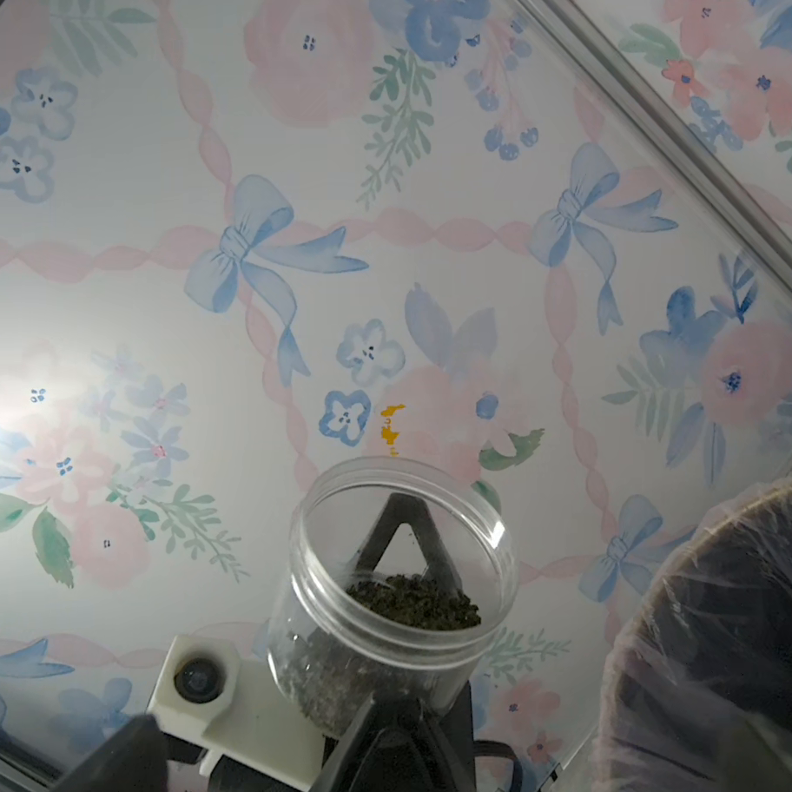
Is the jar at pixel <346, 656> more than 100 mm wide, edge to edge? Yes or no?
No
